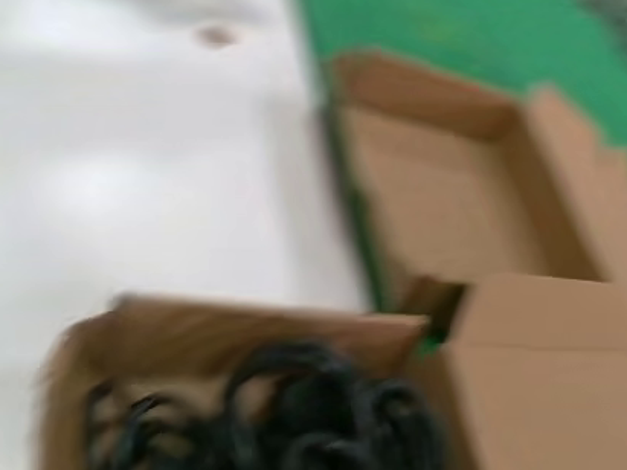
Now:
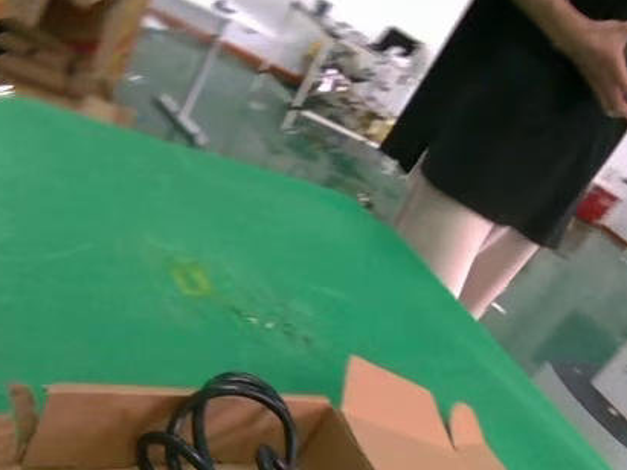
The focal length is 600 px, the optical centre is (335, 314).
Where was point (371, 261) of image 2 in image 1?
[574, 43]
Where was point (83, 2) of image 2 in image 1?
out of view
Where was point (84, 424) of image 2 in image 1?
[379, 78]
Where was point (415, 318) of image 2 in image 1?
[603, 91]
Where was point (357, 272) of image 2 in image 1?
[560, 49]
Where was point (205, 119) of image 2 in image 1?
out of view
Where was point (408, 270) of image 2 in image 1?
[606, 56]
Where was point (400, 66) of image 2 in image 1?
out of view
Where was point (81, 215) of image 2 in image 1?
out of view
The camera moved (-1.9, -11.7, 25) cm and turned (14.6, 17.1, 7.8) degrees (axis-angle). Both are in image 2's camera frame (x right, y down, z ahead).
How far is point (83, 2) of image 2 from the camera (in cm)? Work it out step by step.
In image 1: out of view, so can't triangulate
Estimated depth ≈ 142.4 cm
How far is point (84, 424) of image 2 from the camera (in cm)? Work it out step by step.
In image 1: (379, 78)
Lens distortion: small
Corrected for the turn = (379, 78) rotated by (-14.6, -17.1, -7.8) degrees = (179, 247)
Shift in y = 247 - 424 = -177 px
Pixels from centre = 247 - 314 = -67 px
Depth = (focal length · move down - pixels from centre · move ahead) / shift = (600 · (-11.7) - (-67) · 25) / (-177) = (-7020 - (-1675)) / (-177) = -5345 / (-177) = 30.2 cm
